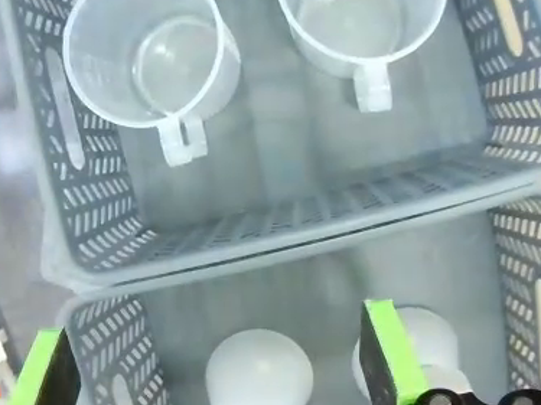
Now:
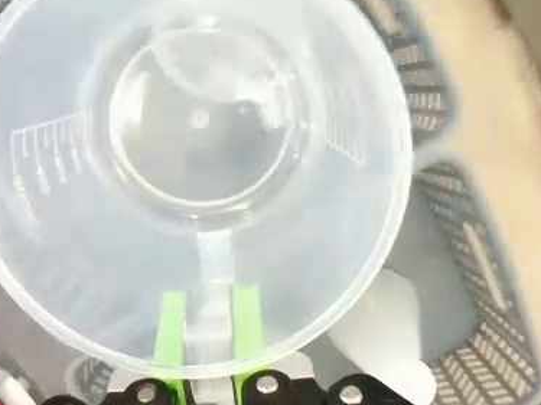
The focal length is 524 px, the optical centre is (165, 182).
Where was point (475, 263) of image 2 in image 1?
[532, 329]
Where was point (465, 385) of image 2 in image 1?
out of view
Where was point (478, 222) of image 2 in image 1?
out of view
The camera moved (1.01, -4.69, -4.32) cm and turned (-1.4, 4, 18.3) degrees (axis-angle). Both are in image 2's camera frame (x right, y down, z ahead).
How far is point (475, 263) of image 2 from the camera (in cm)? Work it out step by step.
Same point in image 1: (532, 329)
Lens distortion: too large to triangulate
Depth ≈ 35.9 cm
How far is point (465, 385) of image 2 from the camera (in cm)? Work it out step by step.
Same point in image 1: out of view, so can't triangulate
Depth ≈ 37.0 cm
